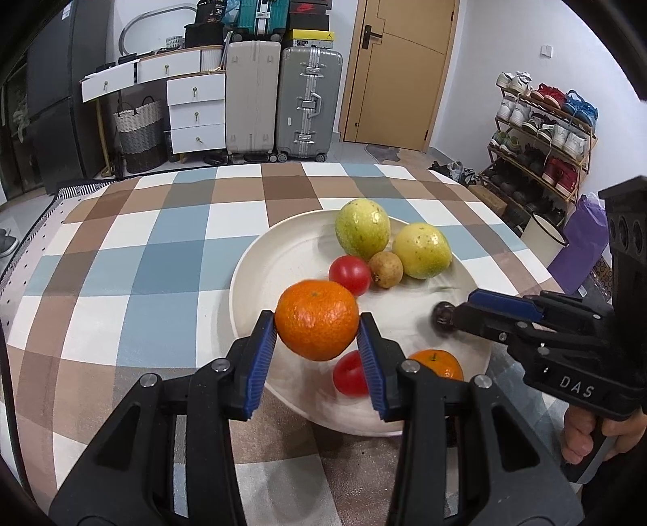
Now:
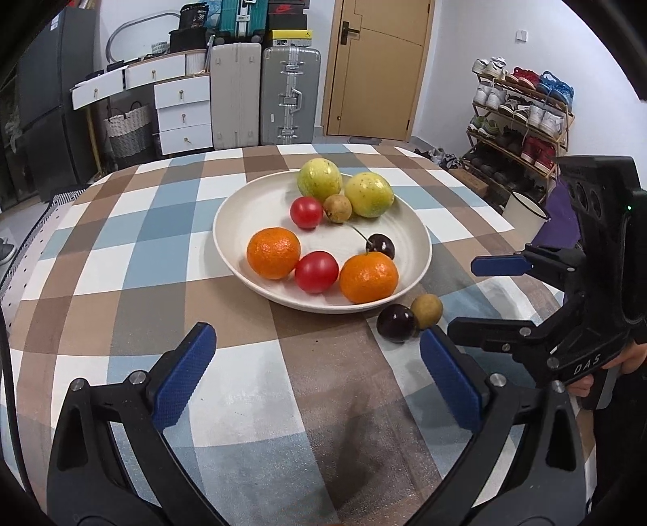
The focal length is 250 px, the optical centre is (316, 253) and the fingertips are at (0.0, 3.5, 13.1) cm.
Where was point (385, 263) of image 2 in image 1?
[452, 365]
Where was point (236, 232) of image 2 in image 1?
[258, 294]
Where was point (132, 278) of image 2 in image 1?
[127, 349]
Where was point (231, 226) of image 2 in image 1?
[252, 286]
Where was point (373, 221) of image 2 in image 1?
[423, 282]
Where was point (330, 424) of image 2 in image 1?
out of view
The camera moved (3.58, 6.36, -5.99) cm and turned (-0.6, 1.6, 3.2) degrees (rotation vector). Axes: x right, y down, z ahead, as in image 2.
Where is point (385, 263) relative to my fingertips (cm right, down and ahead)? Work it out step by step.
Match in image 1: (452, 365)
Lens distortion: too large to triangulate
Depth by eye ~ 19.9 cm
Right of the camera ~ 5.7 cm
Down from the camera ~ 0.8 cm
Offset = (right, down, depth) - fingertips = (5.7, 0.8, 19.9) - (0.0, 3.5, 13.1) = (5.7, -2.7, 6.8) cm
Is that point where the fingertips would close? no
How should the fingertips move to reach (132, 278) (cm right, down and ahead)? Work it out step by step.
Match in image 1: (127, 349)
Lens distortion: too large to triangulate
Depth by eye ~ 21.2 cm
Right of the camera ~ -19.7 cm
Down from the camera ~ 2.6 cm
Offset = (right, down, depth) - fingertips = (-19.7, 2.6, 21.2) - (0.0, 3.5, 13.1) = (-19.7, -0.9, 8.1) cm
Is that point where the fingertips would close? no
